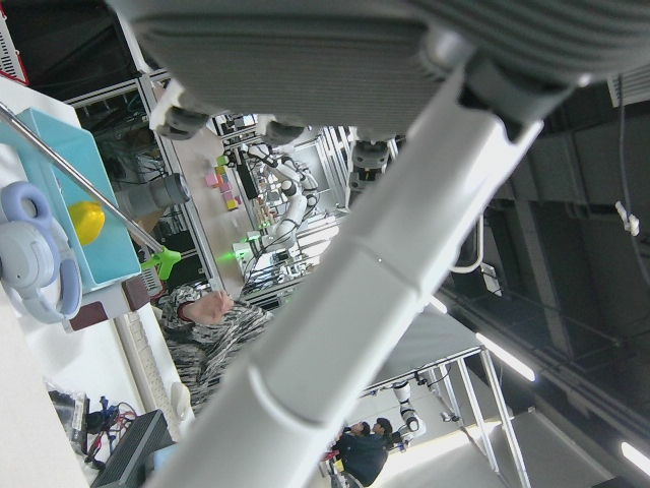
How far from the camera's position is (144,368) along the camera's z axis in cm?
105.8

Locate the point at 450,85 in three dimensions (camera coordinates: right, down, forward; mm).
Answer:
(22, -27, 83)

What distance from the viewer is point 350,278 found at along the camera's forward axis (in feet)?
0.269

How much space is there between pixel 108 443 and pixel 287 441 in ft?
2.997

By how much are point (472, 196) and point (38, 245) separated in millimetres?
644

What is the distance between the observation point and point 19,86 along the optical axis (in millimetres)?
940

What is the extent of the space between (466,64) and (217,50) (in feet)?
0.151

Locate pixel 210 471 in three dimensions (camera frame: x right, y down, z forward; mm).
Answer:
(-20, 40, 82)

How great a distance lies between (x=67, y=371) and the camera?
0.800m

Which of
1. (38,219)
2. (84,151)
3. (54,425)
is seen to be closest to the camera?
(54,425)

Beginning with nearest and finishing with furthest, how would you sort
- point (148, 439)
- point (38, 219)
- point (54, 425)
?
point (54, 425)
point (38, 219)
point (148, 439)

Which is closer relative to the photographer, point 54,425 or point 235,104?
point 235,104

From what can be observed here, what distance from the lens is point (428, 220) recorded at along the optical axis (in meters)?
0.081

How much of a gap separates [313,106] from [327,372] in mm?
56

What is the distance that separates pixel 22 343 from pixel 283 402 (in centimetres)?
63.7

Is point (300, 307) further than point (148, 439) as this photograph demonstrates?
No

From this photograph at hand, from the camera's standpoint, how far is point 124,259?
3.295 feet

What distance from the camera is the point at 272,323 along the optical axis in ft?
0.297

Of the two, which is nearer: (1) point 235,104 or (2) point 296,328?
(2) point 296,328

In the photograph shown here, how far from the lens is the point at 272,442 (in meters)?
0.081

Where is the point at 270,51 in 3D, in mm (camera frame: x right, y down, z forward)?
(-10, -35, 87)

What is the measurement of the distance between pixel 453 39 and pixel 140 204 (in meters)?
1.125

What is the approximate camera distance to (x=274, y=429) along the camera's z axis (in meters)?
0.081
